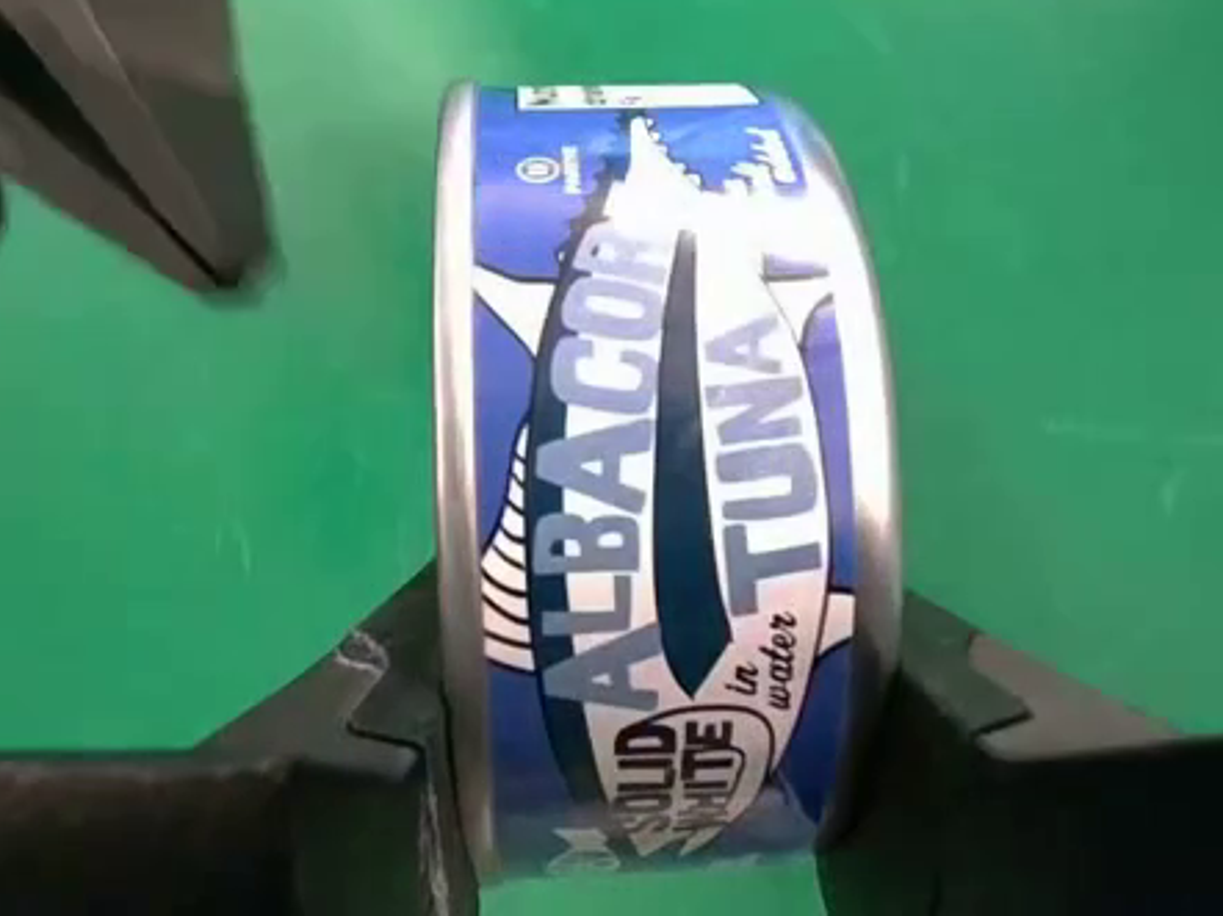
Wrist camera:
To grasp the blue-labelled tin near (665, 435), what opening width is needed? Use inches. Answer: 1.3 inches
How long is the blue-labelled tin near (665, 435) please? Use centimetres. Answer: 6.7 centimetres
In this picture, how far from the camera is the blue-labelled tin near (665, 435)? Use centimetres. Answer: 6.4 centimetres
